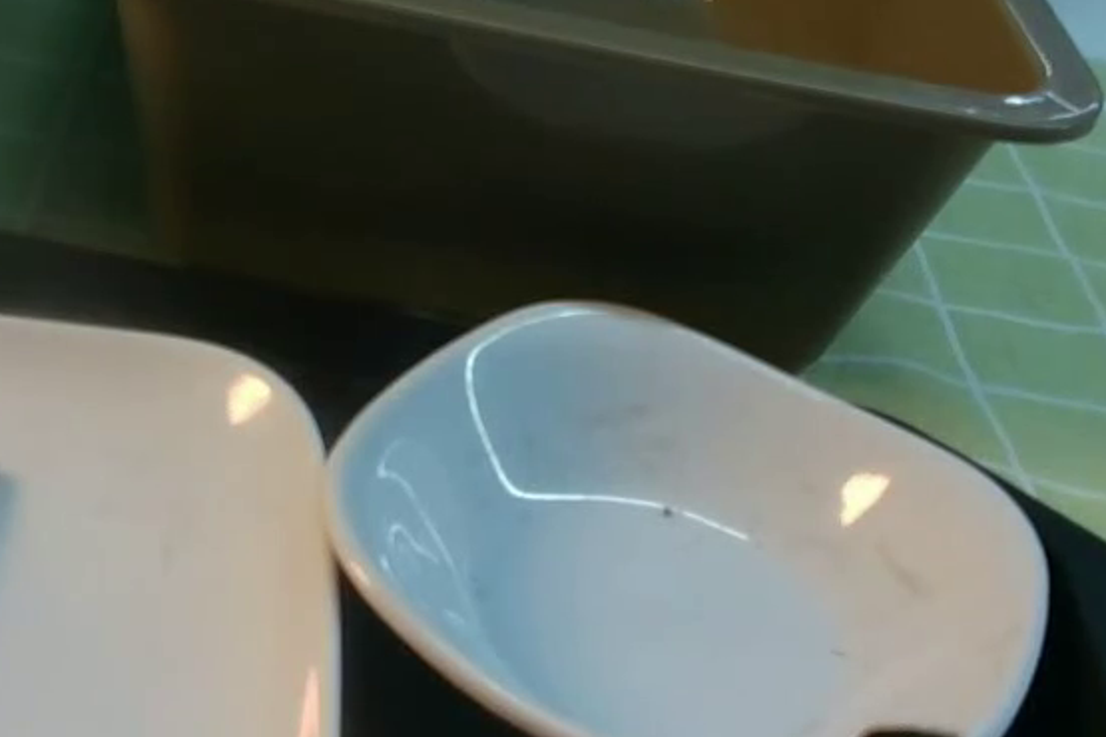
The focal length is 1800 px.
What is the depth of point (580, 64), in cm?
36.8
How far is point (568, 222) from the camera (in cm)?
40.6
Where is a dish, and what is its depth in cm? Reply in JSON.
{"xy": [710, 576], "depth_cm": 36.7}
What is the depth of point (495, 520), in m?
0.363
